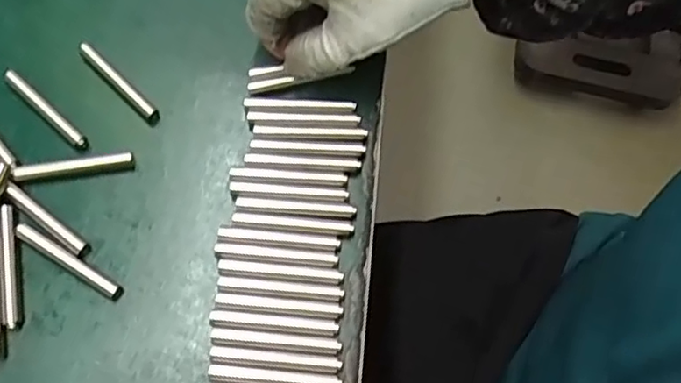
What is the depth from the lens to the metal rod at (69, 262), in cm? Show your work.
Edge pixels: (16, 226), (120, 295)
Physical size across the line of sight ~ 5.9 cm
Apparent size = sqrt((120 - 16)**2 + (295 - 226)**2) = 125 px
Focal length ~ 620 px
Depth = focal length * physical size / apparent size = 620 * 5.9 / 125 = 29.3 cm
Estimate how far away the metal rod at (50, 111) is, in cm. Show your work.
Edge pixels: (5, 72), (86, 149)
Physical size across the line of sight ~ 5.8 cm
Apparent size = sqrt((86 - 5)**2 + (149 - 72)**2) = 112 px
Depth = focal length * physical size / apparent size = 620 * 5.8 / 112 = 32.1 cm
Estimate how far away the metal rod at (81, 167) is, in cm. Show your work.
Edge pixels: (11, 175), (134, 160)
Physical size across the line of sight ~ 6.2 cm
Apparent size = sqrt((134 - 11)**2 + (175 - 160)**2) = 124 px
Depth = focal length * physical size / apparent size = 620 * 6.2 / 124 = 31.0 cm
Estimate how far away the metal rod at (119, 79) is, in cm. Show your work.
Edge pixels: (79, 44), (157, 122)
Physical size across the line of sight ~ 5.8 cm
Apparent size = sqrt((157 - 79)**2 + (122 - 44)**2) = 110 px
Depth = focal length * physical size / apparent size = 620 * 5.8 / 110 = 32.7 cm
